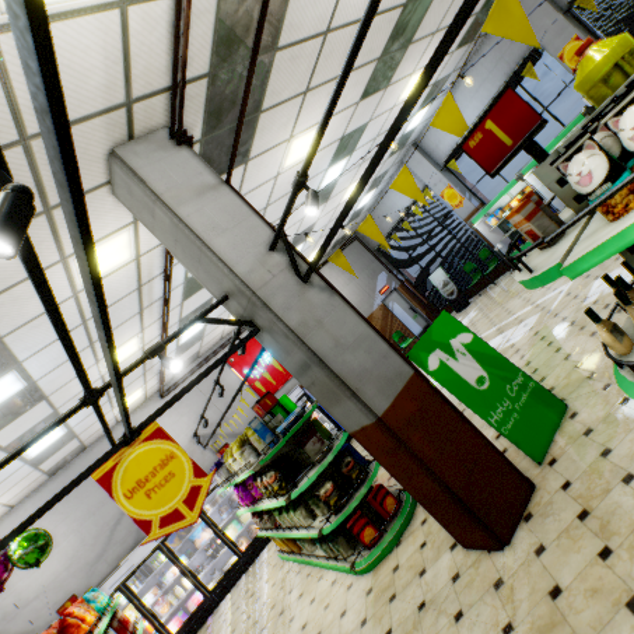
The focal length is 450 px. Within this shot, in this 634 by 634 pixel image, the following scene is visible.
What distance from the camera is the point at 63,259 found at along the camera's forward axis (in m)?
5.09

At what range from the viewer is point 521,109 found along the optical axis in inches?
64.3

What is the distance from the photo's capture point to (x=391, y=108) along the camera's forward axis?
9.18 metres

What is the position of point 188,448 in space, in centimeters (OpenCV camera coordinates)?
(-347, 359, 1307)

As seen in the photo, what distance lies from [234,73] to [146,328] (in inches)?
211

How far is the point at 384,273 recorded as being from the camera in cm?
1750

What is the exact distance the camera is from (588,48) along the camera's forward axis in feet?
5.48

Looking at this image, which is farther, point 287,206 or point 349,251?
point 349,251

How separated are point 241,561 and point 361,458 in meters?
6.76

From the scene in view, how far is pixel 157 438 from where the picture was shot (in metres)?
3.78

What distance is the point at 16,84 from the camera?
3118mm

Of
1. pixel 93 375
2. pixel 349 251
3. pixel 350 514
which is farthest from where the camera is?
pixel 349 251

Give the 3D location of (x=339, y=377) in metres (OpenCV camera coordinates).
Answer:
(0.22, 0.52, 4.01)

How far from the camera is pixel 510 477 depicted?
409 centimetres

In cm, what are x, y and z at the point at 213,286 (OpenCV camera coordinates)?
(-99, -32, 450)

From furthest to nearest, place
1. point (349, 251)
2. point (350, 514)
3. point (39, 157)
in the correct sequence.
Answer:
1. point (349, 251)
2. point (350, 514)
3. point (39, 157)

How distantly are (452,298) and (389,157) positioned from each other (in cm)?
567

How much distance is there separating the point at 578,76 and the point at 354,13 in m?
4.59

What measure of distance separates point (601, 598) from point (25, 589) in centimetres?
1240

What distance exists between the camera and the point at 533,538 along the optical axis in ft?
12.0

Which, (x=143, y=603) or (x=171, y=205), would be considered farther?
(x=143, y=603)

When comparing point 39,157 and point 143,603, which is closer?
point 39,157

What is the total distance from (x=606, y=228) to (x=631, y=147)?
0.25 meters
